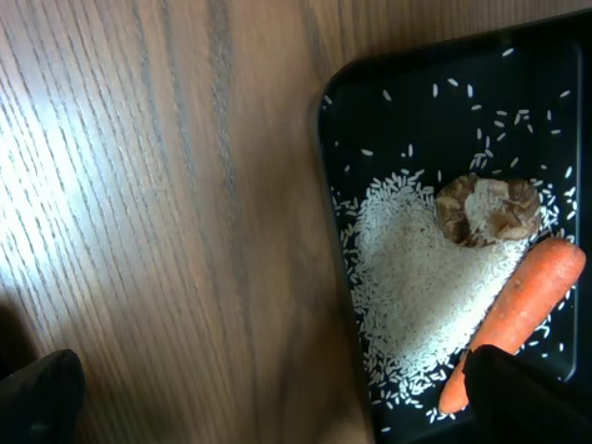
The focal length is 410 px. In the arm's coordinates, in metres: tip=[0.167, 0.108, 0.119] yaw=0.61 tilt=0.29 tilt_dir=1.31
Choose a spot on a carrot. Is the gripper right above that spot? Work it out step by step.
Carrot: pixel (545, 276)
Spot straight below the gripper: (219, 224)
Gap right in the picture ≈ 0.189 m
Gap up in the picture ≈ -0.035 m
Picture right, in the arm's axes = (cos(yaw), sin(yaw)) = (cos(0.61), sin(0.61)) = (0.820, 0.573)
Picture up, in the arm's axes = (-sin(yaw), cos(yaw)) = (-0.573, 0.820)
Move = gap right · picture right + gap up · picture up = 0.189 · (0.820, 0.573) + (-0.035) · (-0.573, 0.820) = (0.175, 0.080) m
Goal = tip + move = (0.167, 0.108) + (0.175, 0.080) = (0.342, 0.188) m
Distance to move = √(0.175² + 0.080²) = 0.192 m
Lined up (within 0.02 m)? 0.192 ≥ 0.02, so no
